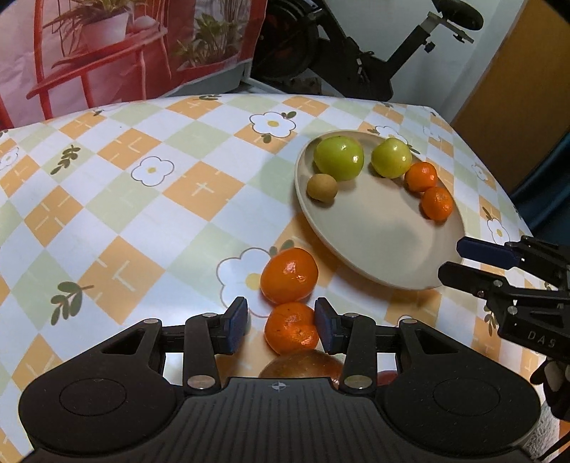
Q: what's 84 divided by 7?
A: it's 12
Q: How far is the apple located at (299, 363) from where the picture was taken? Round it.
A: 5 in
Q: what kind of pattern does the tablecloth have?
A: it has a checkered pattern with white daisies and little green leaf sprigs on it.
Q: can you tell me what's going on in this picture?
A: a black robotic gripper is reaching over some fruit on a patterned tablecloth, with a bowl holding more fruit nearby and an exercise bike in the background.
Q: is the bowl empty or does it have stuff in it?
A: it's partly filled, with a few pieces of fruit sitting along one side.
